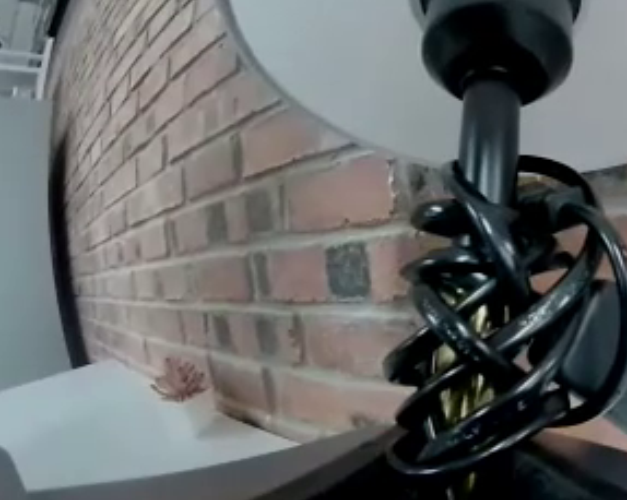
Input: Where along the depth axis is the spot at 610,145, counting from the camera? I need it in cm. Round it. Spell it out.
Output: Ten centimetres
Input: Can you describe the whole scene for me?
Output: A lamp with a pale shade and a base of twisted, glossy black loops with gold inside stands in front of a red brick wall. A small reddish plant in a pale pot sits on a white surface near the wall. The view is curved, as if through a wide-angle lens.
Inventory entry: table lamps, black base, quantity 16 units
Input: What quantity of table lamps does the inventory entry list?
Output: 16 units
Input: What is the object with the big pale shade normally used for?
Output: Lighting a room
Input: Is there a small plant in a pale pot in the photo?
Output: Yes, there is.
